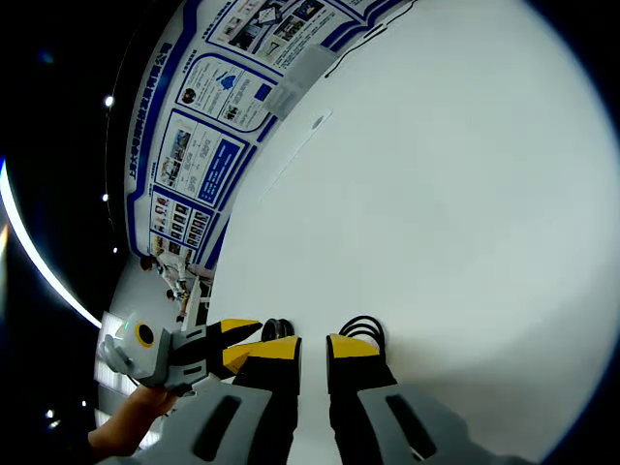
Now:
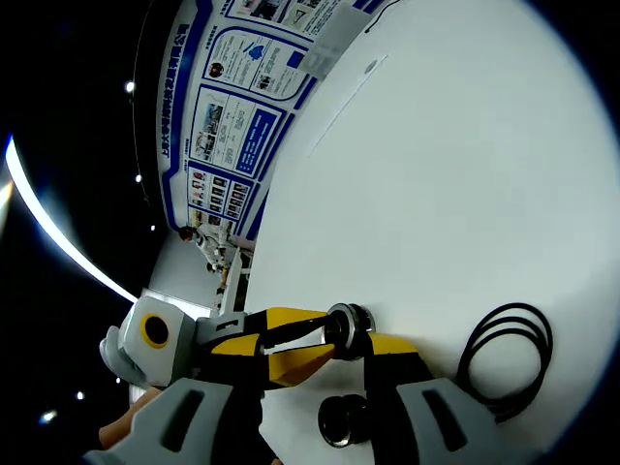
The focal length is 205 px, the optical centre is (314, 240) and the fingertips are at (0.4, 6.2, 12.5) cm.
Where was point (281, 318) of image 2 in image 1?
[230, 326]
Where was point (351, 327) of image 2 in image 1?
[276, 333]
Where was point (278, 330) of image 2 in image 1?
[228, 333]
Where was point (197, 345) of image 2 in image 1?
[172, 349]
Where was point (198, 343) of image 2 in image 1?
[173, 348]
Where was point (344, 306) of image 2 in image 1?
[273, 320]
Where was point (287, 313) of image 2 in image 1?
[235, 323]
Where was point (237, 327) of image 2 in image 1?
[202, 334]
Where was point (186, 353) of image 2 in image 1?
[165, 353]
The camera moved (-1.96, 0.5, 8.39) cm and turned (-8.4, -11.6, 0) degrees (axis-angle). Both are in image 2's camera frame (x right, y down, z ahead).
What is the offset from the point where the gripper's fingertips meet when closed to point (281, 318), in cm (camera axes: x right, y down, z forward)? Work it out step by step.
In image 1: (230, 326)
Lens distortion: too large to triangulate
Estimated depth ≈ 14.5 cm
Right of the camera ≈ -2.5 cm
Down from the camera ≈ 5.9 cm
From the fingertips = (right, down, depth) − fingertips = (-2.5, 5.9, 14.5) − (0.4, 6.2, 12.5) = (-2.9, -0.3, 2.0) cm
Would closing now pinch that exact spot? no
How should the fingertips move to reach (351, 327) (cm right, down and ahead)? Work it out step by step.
In image 1: (276, 333)
Lens distortion: too large to triangulate
Estimated depth ≈ 12.2 cm
Right of the camera ≈ 2.4 cm
Down from the camera ≈ 5.6 cm
From the fingertips = (right, down, depth) − fingertips = (2.4, 5.6, 12.2) − (0.4, 6.2, 12.5) = (2.0, -0.6, -0.3) cm
Would closing now pinch that exact spot? maybe
